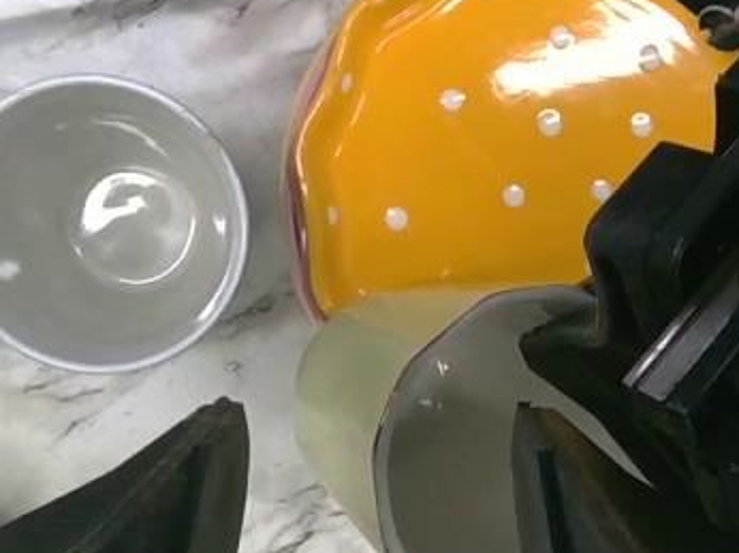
To wedge a folded napkin into the gap between the round blue ceramic mug at x=95, y=212 and the pale yellow glazed mug at x=402, y=372, which side of the pale yellow glazed mug at x=402, y=372 should it go against, from the camera's view: left or right?

left

If this photo were flipped left-to-right, would the round blue ceramic mug at x=95, y=212 appear to the left or right of the pale yellow glazed mug at x=402, y=372?

right

If the camera's view of one object were obstructed by the other after lining them up, which would be getting obstructed, the round blue ceramic mug at x=95, y=212 or the pale yellow glazed mug at x=402, y=372?

the round blue ceramic mug

